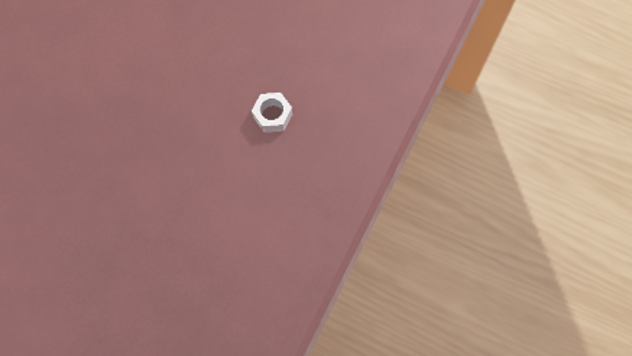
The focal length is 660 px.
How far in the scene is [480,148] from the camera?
0.847 m

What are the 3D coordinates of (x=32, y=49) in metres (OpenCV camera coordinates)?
(-0.083, -0.037, 0.197)

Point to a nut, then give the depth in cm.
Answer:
(269, 102), 18.7 cm

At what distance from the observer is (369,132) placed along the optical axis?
18.7 centimetres

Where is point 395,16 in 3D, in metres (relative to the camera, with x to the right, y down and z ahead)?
(0.024, -0.048, 0.199)

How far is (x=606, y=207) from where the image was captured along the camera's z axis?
820 mm

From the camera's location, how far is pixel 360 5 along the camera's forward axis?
0.200 m

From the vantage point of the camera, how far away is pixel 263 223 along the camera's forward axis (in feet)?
0.589

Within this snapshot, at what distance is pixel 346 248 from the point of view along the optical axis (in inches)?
6.97

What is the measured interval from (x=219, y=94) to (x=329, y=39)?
36 millimetres

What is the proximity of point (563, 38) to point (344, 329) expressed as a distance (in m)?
0.487

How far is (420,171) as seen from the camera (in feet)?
2.751

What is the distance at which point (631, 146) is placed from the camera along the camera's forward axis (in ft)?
2.770
